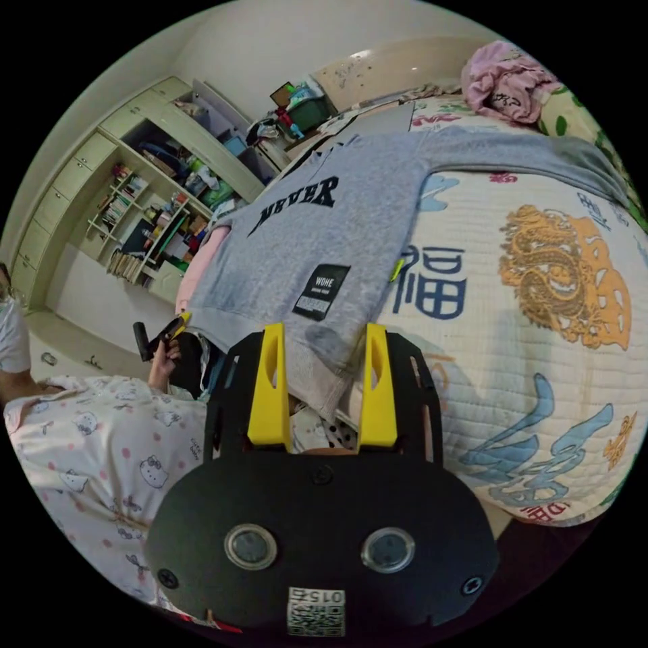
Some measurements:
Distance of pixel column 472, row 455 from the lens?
approx. 10.8cm
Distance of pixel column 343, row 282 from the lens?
approx. 22.1cm
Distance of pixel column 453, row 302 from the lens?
approx. 15.8cm
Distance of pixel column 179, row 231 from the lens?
approx. 196.1cm
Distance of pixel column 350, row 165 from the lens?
approx. 35.7cm
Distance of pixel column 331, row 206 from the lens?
approx. 30.7cm
